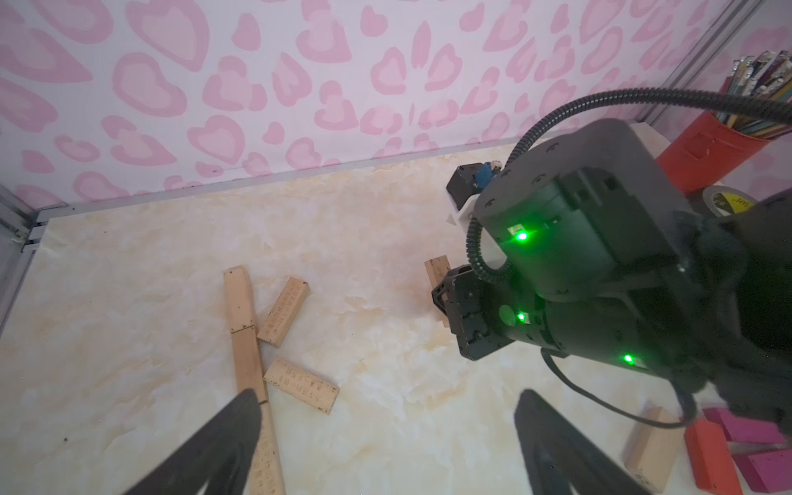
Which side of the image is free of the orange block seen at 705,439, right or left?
left

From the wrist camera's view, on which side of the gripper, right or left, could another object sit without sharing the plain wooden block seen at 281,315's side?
right

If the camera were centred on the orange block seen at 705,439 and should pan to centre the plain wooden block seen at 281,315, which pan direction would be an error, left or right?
right

